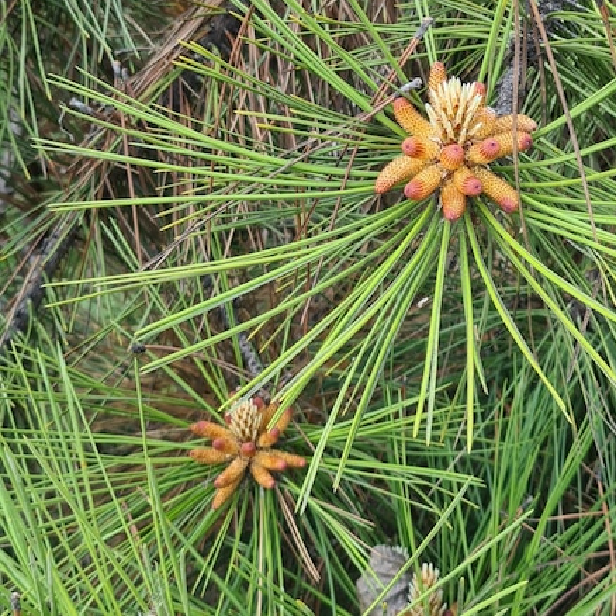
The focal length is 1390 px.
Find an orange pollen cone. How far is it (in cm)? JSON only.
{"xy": [397, 172], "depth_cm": 50.1}
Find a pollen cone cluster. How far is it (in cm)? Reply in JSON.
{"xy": [454, 146], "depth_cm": 49.8}
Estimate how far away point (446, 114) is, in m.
0.503
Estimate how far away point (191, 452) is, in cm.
63.2
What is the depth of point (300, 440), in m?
0.651
